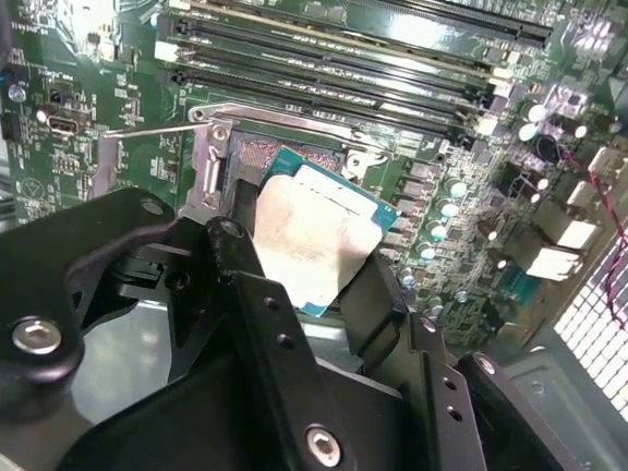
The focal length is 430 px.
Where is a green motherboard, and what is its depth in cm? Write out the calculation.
Location: (447, 106)
Edges: (11, 173), (619, 173)
Apparent size = 619 - 11 = 608 px
Actual size ≈ 31.5 cm
Depth = focal length * actual size / apparent size = 430 * 31.5 / 608 = 22.3 cm
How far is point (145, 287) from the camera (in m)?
0.11
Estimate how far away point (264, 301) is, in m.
0.09
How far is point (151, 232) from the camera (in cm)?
10.3
